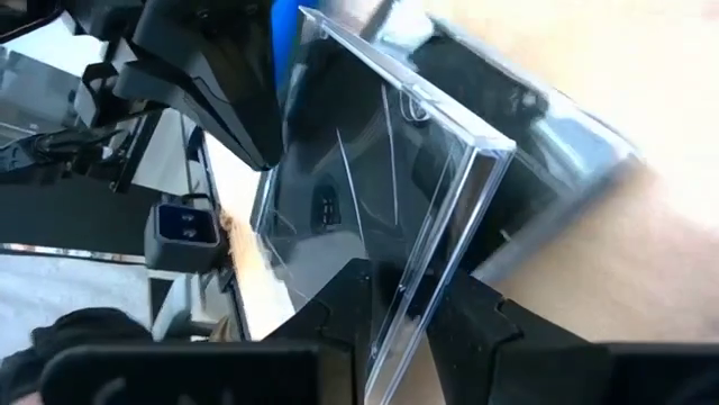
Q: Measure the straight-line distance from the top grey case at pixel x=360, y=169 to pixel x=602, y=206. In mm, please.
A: 71
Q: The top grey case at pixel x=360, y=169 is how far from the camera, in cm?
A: 12.5
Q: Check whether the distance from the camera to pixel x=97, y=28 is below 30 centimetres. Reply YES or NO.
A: YES
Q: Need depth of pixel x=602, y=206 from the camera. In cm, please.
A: 8.1
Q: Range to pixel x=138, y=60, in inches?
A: 6.2
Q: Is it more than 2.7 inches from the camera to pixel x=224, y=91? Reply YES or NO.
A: YES
